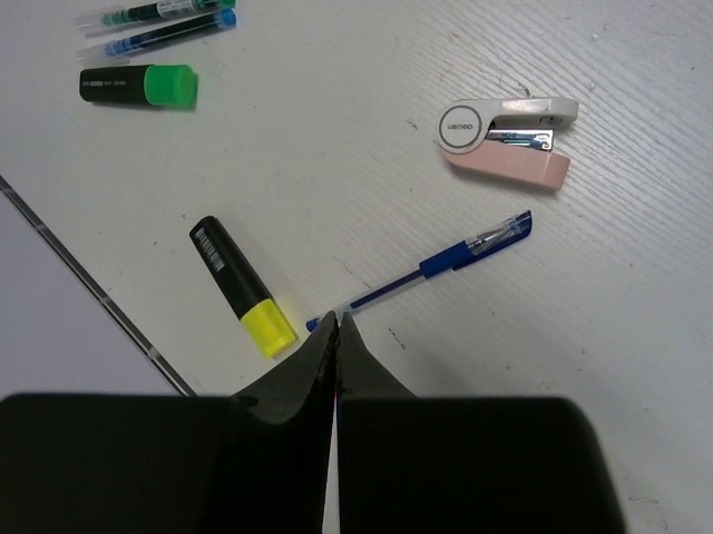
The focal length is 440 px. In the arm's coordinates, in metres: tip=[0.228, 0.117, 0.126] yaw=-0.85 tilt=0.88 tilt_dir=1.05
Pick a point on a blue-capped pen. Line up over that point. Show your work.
Blue-capped pen: at (516, 228)
Spot straight below the gripper: (418, 290)
Gap right in the image: about 0.054 m
Gap up in the image: about 0.035 m
Image right, in the arm's axes = (cos(yaw), sin(yaw)) = (cos(-0.85), sin(-0.85)) = (0.660, -0.751)
Image up, in the arm's axes = (-sin(yaw), cos(yaw)) = (0.751, 0.660)
Move = gap right * image right + gap up * image up = 0.054 * (0.660, -0.751) + 0.035 * (0.751, 0.660) = (0.062, -0.017) m
New position = tip + move = (0.228, 0.117) + (0.062, -0.017) = (0.290, 0.100) m
Distance to move = sqrt(0.062^2 + (-0.017)^2) = 0.064 m
Lined up already (within 0.02 m)? 0.064 >= 0.02, so no
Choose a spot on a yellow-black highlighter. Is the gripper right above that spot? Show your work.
Yellow-black highlighter: at (246, 294)
Spot straight below the gripper: (418, 290)
Gap right in the image: about -0.111 m
Gap up in the image: about -0.006 m
Image right, in the arm's axes = (cos(yaw), sin(yaw)) = (cos(-0.85), sin(-0.85)) = (0.660, -0.751)
Image up, in the arm's axes = (-sin(yaw), cos(yaw)) = (0.751, 0.660)
Move = gap right * image right + gap up * image up = -0.111 * (0.660, -0.751) + (-0.006) * (0.751, 0.660) = (-0.078, 0.079) m
New position = tip + move = (0.228, 0.117) + (-0.078, 0.079) = (0.150, 0.196) m
Distance to move = sqrt((-0.078)^2 + 0.079^2) = 0.111 m
Lined up (within 0.02 m)? 0.111 >= 0.02, so no
